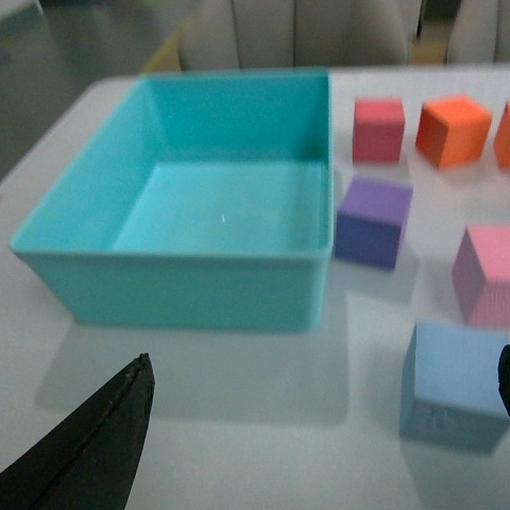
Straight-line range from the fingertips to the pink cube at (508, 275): 26.6 centimetres.
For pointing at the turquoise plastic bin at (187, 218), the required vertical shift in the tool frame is down.
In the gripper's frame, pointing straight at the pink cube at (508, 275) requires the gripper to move down.
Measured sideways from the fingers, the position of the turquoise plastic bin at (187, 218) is 10.8 centimetres to the left.
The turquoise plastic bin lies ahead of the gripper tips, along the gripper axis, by 36.3 centimetres.
